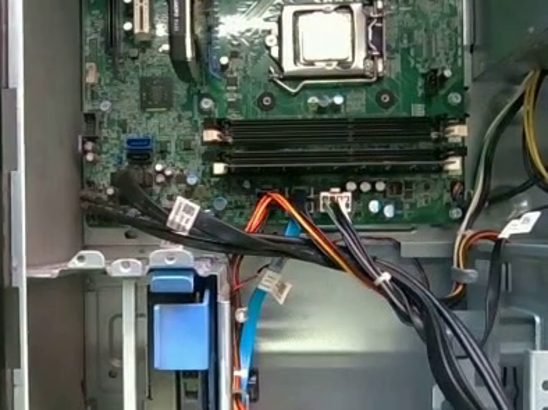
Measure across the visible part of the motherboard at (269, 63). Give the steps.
Actual size ≈ 24.4 cm
Edge pixels: (84, 63), (462, 63)
Apparent size = 462 - 84 = 378 px
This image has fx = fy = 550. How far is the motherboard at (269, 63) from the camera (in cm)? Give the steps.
Depth = focal length × actual size / apparent size = 550 × 24.4 / 378 = 35.5 cm
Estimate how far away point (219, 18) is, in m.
0.357
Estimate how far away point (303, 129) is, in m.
0.347
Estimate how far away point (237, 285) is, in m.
0.303
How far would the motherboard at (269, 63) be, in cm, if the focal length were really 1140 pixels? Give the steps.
Depth = focal length × actual size / apparent size = 1140 × 24.4 / 378 = 73.6 cm
